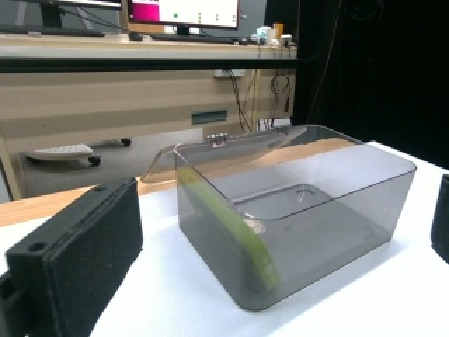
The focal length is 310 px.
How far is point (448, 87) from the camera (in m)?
1.24
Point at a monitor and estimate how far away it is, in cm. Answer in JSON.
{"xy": [187, 14], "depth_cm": 168.0}
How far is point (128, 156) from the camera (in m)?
2.03
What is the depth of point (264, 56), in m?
1.64
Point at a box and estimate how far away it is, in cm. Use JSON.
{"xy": [292, 193], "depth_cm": 45.9}
